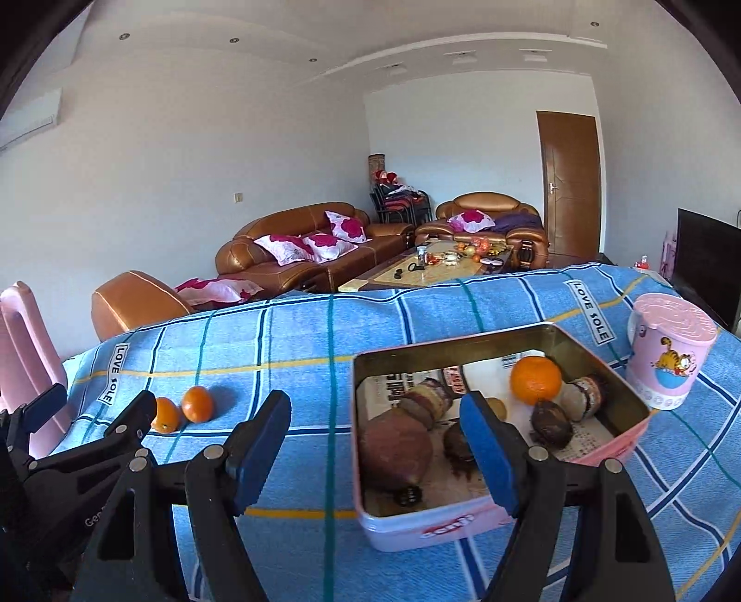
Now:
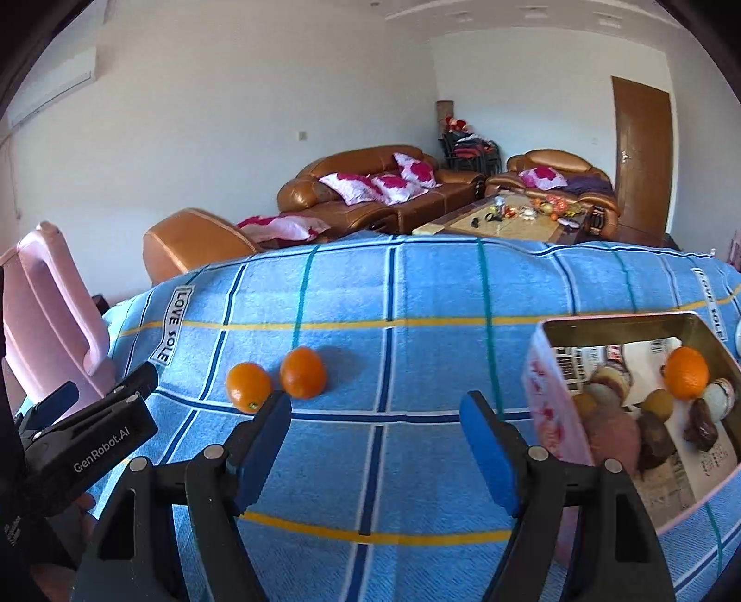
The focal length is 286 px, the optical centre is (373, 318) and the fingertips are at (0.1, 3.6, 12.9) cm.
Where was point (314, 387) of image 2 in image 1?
[203, 414]
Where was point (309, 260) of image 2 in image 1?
[208, 322]
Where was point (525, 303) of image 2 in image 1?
[364, 342]
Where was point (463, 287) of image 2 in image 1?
[312, 335]
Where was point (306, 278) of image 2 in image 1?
[205, 336]
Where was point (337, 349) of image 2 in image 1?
[223, 388]
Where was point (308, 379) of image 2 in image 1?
[198, 408]
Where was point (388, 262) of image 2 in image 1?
[260, 321]
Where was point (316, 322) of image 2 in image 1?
[210, 369]
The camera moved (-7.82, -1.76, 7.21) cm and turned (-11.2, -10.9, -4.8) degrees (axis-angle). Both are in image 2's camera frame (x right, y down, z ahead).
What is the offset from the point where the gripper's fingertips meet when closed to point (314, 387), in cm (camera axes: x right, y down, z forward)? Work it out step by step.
Same point in image 1: (203, 414)
Lens distortion: too large to triangulate
Estimated depth: about 19.0 cm
Right of the camera: about -4.1 cm
Down from the camera: about 4.7 cm
From the fingertips = (right, down, depth) - fingertips = (-4.1, 4.7, 19.0) - (0.1, 3.6, 12.9) = (-4.2, 1.1, 6.1) cm
Would closing now pinch that exact spot? no
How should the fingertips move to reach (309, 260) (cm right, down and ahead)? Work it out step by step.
Same point in image 1: (208, 322)
Lens distortion: too large to triangulate
Estimated depth: about 26.1 cm
Right of the camera: about -6.0 cm
Down from the camera: about -5.6 cm
From the fingertips = (right, down, depth) - fingertips = (-6.0, -5.6, 26.1) - (0.1, 3.6, 12.9) = (-6.1, -9.2, 13.2) cm
Would closing now pinch that exact spot? no
